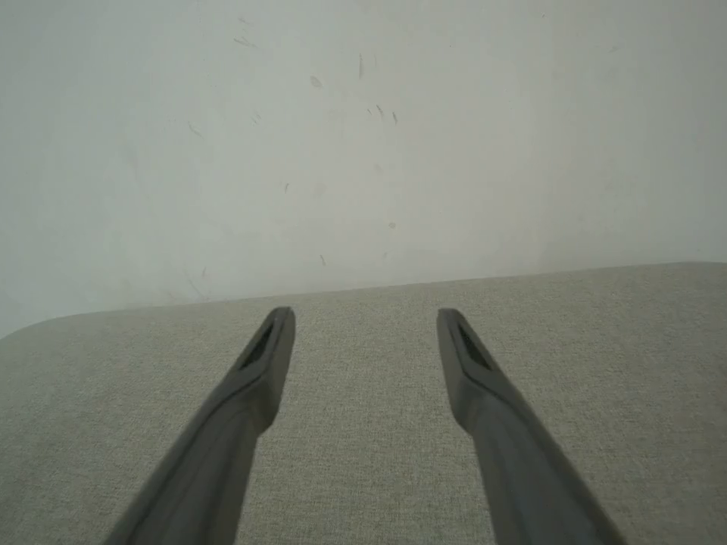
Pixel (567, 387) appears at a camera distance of 26.4 centimetres.
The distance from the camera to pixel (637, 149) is 46.0 centimetres.
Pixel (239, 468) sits 6.9 centimetres from the camera.
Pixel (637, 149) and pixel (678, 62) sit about 10.2 centimetres from each other.
